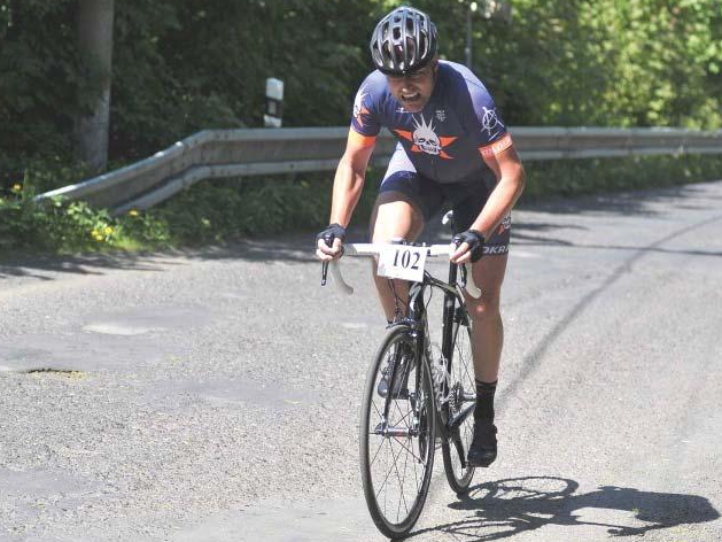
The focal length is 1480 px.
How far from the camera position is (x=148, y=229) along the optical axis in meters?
12.3

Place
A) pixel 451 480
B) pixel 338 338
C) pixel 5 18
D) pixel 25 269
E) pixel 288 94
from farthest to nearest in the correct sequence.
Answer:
pixel 288 94, pixel 5 18, pixel 25 269, pixel 338 338, pixel 451 480

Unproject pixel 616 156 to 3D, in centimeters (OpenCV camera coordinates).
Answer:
(384, -171, 2229)

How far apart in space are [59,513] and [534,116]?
17.1m

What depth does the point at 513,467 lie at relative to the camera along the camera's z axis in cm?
623

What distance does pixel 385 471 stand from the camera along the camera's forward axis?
5231mm

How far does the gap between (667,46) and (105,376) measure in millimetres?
22078

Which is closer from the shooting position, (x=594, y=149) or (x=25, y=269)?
(x=25, y=269)

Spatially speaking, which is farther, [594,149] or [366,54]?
[594,149]

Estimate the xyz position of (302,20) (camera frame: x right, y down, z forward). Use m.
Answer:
(-0.64, -2.74, 16.26)

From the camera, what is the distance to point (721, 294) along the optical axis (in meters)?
11.3

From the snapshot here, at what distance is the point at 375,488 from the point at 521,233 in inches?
373

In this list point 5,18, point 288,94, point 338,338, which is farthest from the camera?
point 288,94

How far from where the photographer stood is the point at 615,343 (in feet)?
30.2

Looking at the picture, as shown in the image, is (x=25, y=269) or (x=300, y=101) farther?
(x=300, y=101)

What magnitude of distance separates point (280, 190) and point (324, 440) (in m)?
8.04

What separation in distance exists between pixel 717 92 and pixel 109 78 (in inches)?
792

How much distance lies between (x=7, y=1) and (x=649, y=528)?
882cm

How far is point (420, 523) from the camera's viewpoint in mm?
5381

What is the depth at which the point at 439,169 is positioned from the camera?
221 inches

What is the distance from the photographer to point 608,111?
26.8m

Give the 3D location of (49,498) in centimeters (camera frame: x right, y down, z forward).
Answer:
(-111, 82, 531)

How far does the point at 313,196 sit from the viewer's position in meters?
14.7
